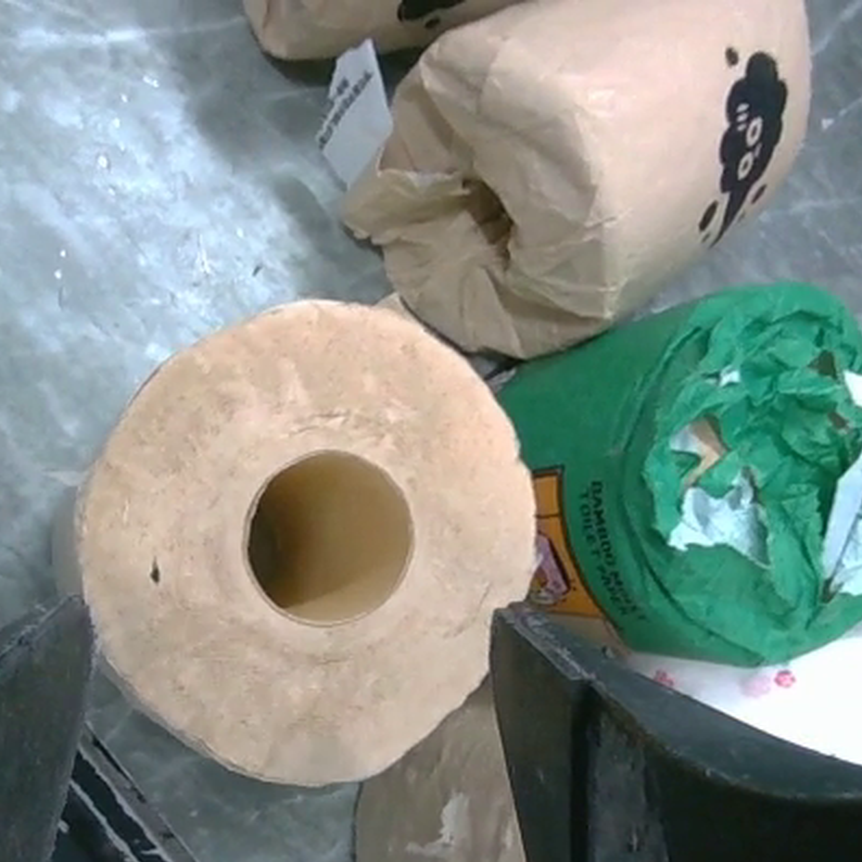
Is the plain tan roll at pixel 357,591 located at a straight-line distance greater than 10 centimetres from the gripper's fingertips? No
Which side of the green-wrapped roll at pixel 737,483 is the plain tan roll at pixel 357,591 on in the image, left or right? Left
Relative to the green-wrapped roll at pixel 737,483, is the white sticker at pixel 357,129 on the left or the right in the image? Left
with the white sticker as reference, is the plain tan roll at pixel 357,591 up or down in the image Down
In the photo, compared with the green-wrapped roll at pixel 737,483, is the white sticker down or up? Up
